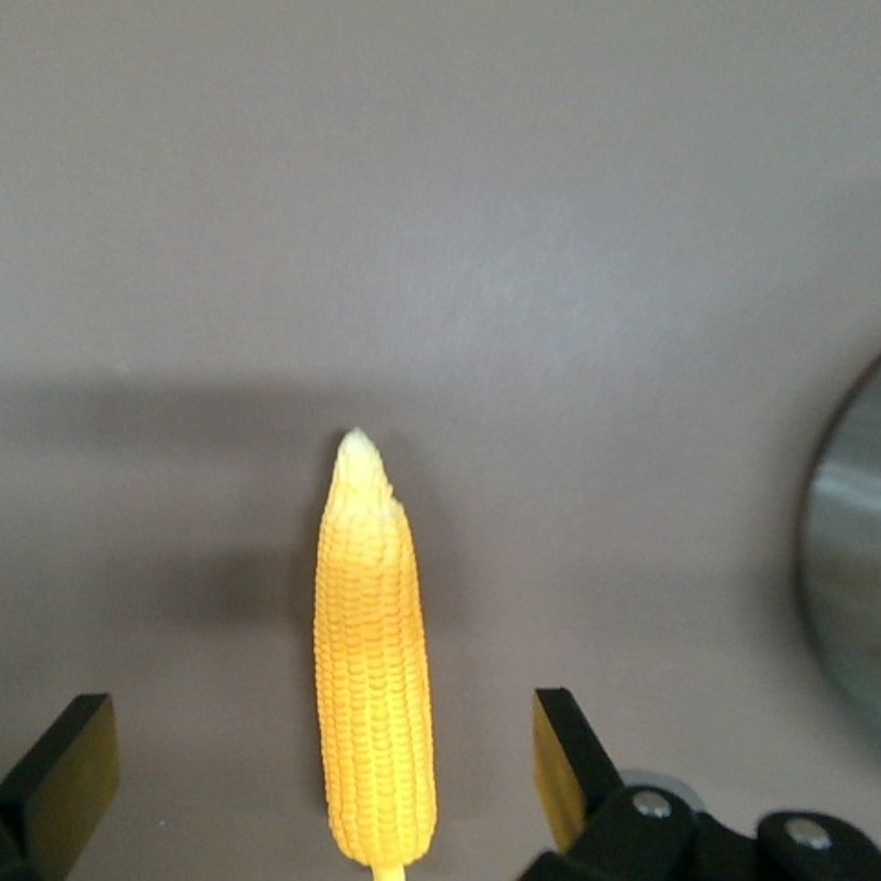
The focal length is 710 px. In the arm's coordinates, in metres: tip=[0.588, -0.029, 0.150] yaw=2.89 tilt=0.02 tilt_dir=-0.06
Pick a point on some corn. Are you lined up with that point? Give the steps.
Corn: at (371, 637)
Spot straight below the gripper: (346, 570)
Error right in the image ≈ 0.009 m
Error up in the image ≈ -0.026 m
Image right, in the arm's axes = (cos(yaw), sin(yaw)) = (cos(2.89), sin(2.89)) = (-0.969, 0.249)
Image up, in the arm's axes = (-sin(yaw), cos(yaw)) = (-0.249, -0.969)
Move = error right · image right + error up · image up = 0.009 · (-0.969, 0.249) + (-0.026) · (-0.249, -0.969) = (-0.002, 0.027) m
Target = tip + move = (0.588, -0.029) + (-0.002, 0.027) = (0.586, -0.002) m
Distance to move = √((-0.002)² + 0.027²) = 0.027 m
Lined up (within 0.02 m)? 0.027 ≥ 0.02, so no
